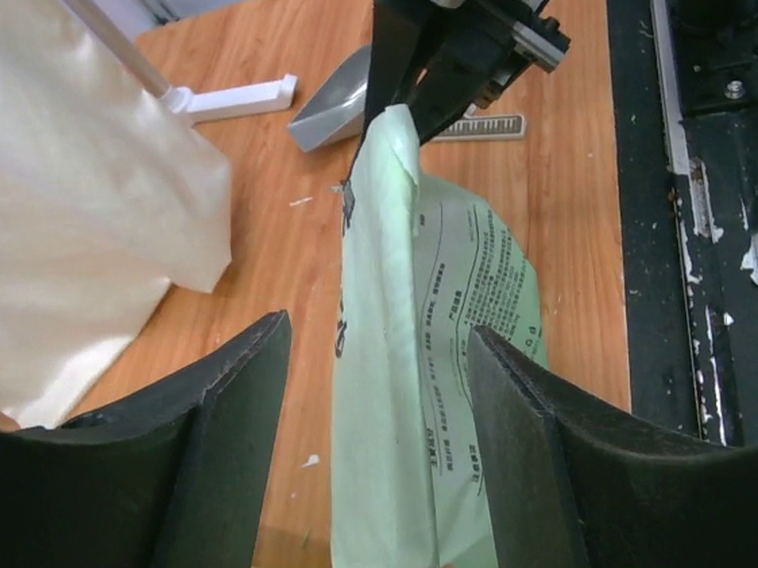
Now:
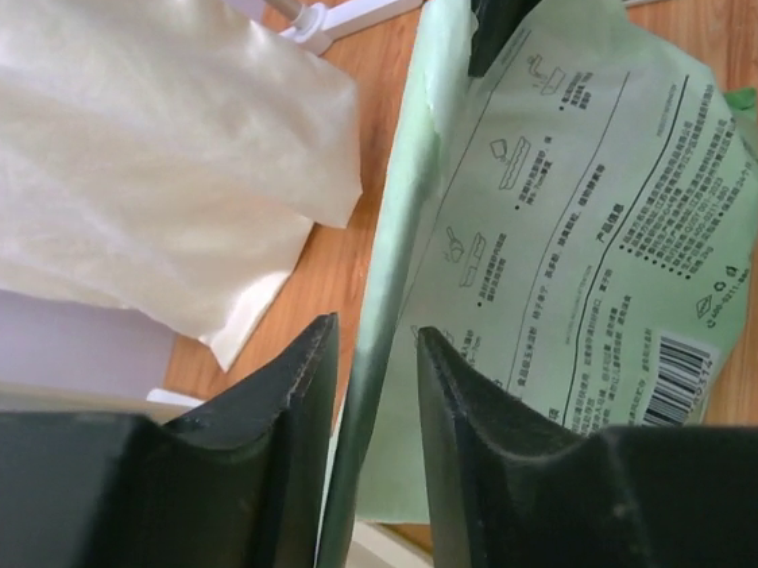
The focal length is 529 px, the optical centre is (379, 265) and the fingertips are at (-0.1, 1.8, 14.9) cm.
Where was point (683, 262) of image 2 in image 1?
[504, 328]
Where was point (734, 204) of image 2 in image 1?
[523, 283]
